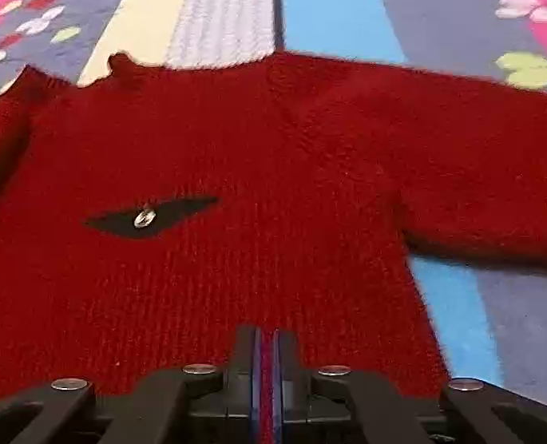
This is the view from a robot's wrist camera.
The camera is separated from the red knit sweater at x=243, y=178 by 365 millimeters.
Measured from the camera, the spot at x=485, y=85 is 387 millimeters away.
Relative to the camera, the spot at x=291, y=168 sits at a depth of 359 millimeters.
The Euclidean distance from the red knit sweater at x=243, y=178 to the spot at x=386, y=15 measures 266 millimeters.
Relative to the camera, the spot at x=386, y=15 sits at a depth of 531 millimeters.
